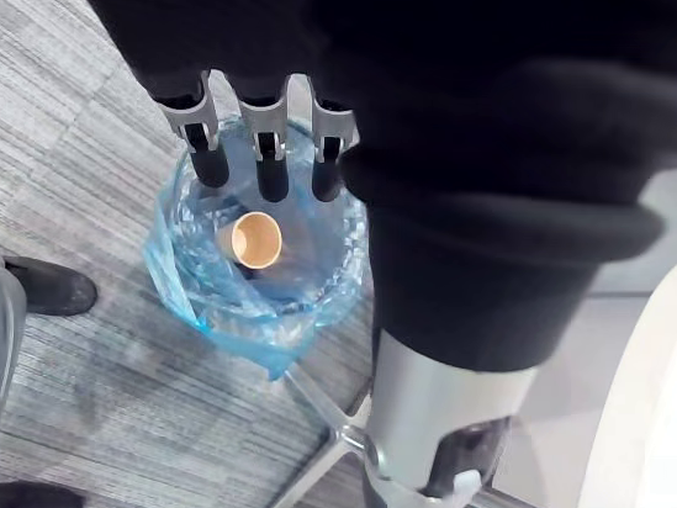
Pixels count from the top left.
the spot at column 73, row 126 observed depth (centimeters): 52
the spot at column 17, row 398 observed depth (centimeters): 49
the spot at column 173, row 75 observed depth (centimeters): 9
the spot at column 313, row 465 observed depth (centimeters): 67
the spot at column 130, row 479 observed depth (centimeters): 55
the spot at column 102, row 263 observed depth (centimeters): 54
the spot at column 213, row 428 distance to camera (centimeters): 61
